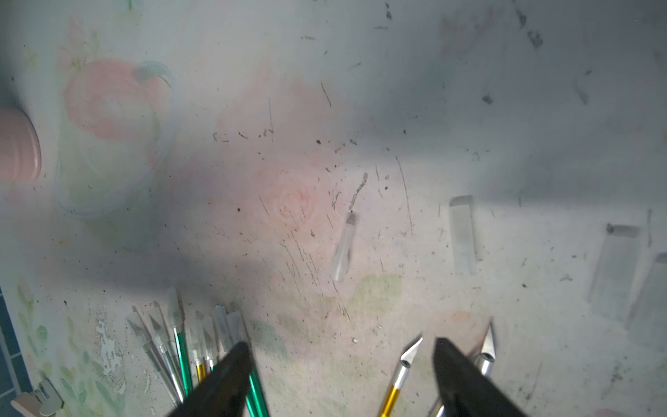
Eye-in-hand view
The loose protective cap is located 0.09 meters from the end effector's fingertips.
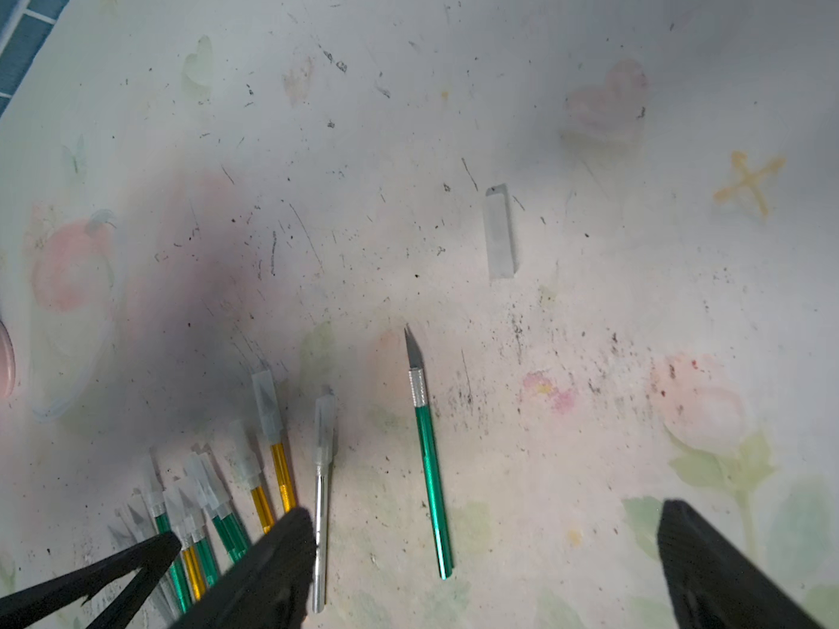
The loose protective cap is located 0.14 meters from the end effector's fingertips.
